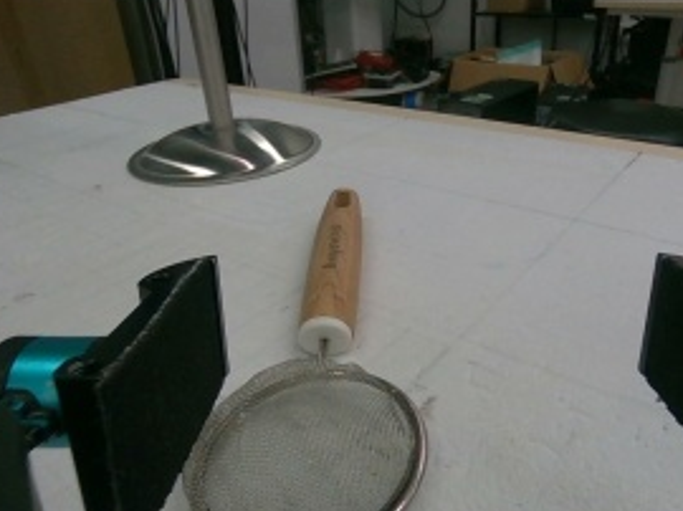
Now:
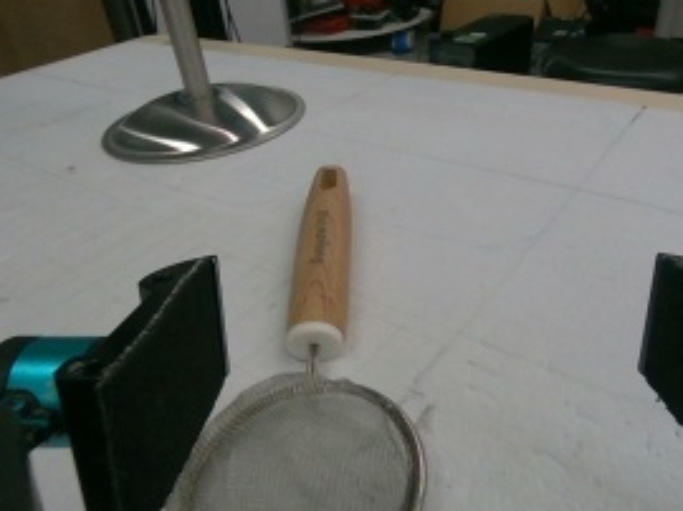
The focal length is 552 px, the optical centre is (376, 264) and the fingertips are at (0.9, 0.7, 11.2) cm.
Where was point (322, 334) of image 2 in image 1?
[333, 329]
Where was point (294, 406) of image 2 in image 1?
[304, 389]
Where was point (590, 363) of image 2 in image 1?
[584, 366]
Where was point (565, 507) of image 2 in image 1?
[557, 487]
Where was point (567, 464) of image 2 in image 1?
[560, 450]
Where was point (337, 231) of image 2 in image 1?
[350, 243]
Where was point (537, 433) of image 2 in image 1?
[532, 424]
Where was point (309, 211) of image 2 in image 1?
[323, 226]
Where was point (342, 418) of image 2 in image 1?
[349, 401]
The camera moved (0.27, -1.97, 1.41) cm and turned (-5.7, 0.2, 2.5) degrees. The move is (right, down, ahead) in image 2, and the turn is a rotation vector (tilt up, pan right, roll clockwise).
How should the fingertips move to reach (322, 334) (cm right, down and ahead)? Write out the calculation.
Same point in image 1: (333, 329)
Lens distortion: small
Without the rotation = (333, 329) rotated by (5.7, -0.2, -2.5) degrees = (333, 276)
Parallax in y = 276 - 334 = -58 px
Pixels from centre = 276 - 264 = 12 px
Depth = (focal length × move down - pixels from centre × move ahead) / parallax = (552 × (-1.97) - 12 × 1.41) / (-58) = (-1087.44 - 16.92) / (-58) = -1104.36 / (-58) = 19.0 cm
Right of the camera = (x - centre x) × depth / focal length = (322 - 376) × 19.0 / 552 = -1.9 cm
Down from the camera = (y - centre y) × depth / focal length = (334 - 264) × 19.0 / 552 = 2.4 cm
Offset = (right, down, depth) - fingertips = (-1.9, 2.4, 19.0) - (0.9, 0.7, 11.2) = (-2.8, 1.7, 7.8) cm
Between the fingers? no
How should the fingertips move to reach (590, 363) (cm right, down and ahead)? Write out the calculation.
Same point in image 1: (584, 366)
Lens distortion: small
Without the rotation = (584, 366) rotated by (5.7, -0.2, -2.5) degrees = (582, 301)
Parallax in y = 301 - 363 = -62 px
Pixels from centre = 301 - 264 = 37 px
Depth = (focal length × move down - pixels from centre × move ahead) / parallax = (552 × (-1.97) - 37 × 1.41) / (-62) = (-1087.44 - 52.17) / (-62) = -1139.61 / (-62) = 18.4 cm
Right of the camera = (x - centre x) × depth / focal length = (590 - 376) × 18.4 / 552 = 7.1 cm
Down from the camera = (y - centre y) × depth / focal length = (363 - 264) × 18.4 / 552 = 3.3 cm
Offset = (right, down, depth) - fingertips = (7.1, 3.3, 18.4) - (0.9, 0.7, 11.2) = (6.2, 2.6, 7.2) cm
Between the fingers? no
